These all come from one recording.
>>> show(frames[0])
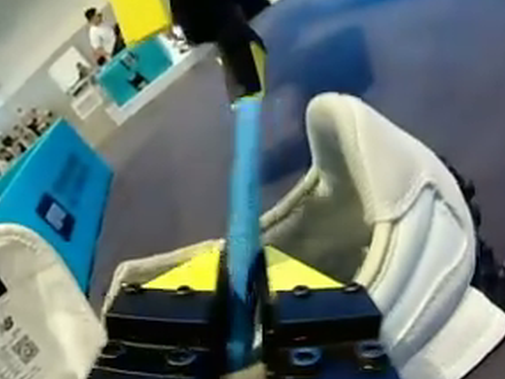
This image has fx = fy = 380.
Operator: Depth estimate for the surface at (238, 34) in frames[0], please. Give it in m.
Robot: 0.22m
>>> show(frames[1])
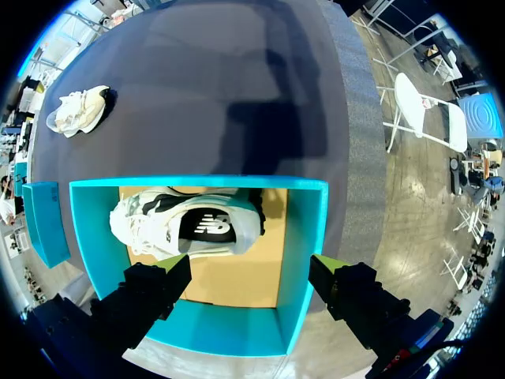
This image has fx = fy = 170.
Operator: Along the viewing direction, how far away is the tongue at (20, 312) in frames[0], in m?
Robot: 0.13m
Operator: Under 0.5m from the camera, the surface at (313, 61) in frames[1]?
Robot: Yes
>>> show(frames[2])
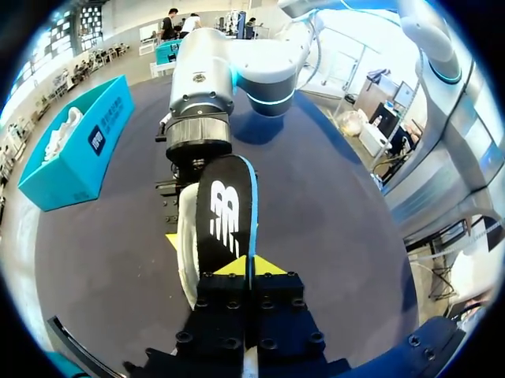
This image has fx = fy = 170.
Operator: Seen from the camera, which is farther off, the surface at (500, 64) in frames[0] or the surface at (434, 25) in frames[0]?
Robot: The surface at (434, 25) in frames[0]
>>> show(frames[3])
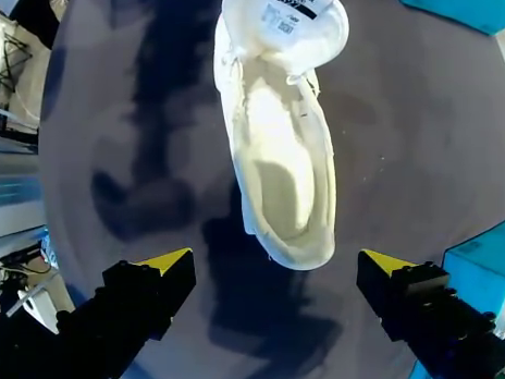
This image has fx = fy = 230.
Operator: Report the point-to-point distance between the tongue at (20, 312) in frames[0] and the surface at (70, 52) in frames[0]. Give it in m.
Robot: 6.53m
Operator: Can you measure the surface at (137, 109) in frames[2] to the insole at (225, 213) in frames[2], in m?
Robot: 0.54m
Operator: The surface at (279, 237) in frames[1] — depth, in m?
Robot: 0.29m
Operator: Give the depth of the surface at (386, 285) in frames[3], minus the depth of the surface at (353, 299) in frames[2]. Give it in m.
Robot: -0.13m
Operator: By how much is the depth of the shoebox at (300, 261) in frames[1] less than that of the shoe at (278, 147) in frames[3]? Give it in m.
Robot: 0.04m
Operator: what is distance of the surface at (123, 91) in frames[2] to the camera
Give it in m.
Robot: 0.32m
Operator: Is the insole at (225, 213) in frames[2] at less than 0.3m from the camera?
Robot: Yes
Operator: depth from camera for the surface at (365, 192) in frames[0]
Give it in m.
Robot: 0.11m
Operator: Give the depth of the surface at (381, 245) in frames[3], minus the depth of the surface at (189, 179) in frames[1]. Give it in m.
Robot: 0.11m
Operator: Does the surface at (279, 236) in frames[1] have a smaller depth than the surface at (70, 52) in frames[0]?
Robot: Yes
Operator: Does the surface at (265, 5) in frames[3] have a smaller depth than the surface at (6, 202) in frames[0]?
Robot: Yes
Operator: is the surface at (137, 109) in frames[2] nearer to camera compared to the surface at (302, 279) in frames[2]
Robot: No
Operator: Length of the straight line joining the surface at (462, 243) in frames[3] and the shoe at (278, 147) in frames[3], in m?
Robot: 0.34m
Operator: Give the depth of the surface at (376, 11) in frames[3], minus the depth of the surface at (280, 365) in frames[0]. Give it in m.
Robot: 0.15m
